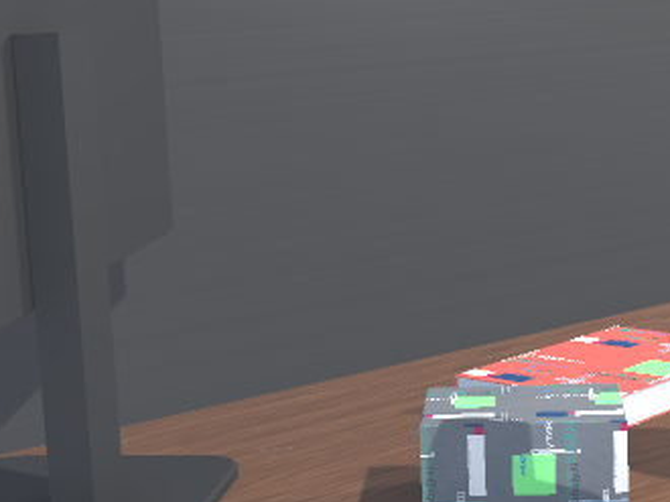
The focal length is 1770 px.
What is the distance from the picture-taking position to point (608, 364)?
1.25m

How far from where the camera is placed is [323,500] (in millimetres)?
1046

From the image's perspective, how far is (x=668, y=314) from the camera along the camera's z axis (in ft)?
5.04

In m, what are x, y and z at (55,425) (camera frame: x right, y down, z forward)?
(-0.154, 0.097, 0.992)

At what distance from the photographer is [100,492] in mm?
1007

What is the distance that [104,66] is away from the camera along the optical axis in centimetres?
112.1

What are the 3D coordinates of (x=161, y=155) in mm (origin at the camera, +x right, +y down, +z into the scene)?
(-120, -66, 1243)

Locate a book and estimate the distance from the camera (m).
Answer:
(630, 360), 1.263 m

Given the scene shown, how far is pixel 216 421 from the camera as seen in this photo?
1.25 m

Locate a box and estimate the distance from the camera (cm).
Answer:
(524, 454), 97.8 cm

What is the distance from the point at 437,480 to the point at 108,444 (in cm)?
19.1

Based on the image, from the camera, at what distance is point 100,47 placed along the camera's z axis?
1.11 m

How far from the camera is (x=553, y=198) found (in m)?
1.58
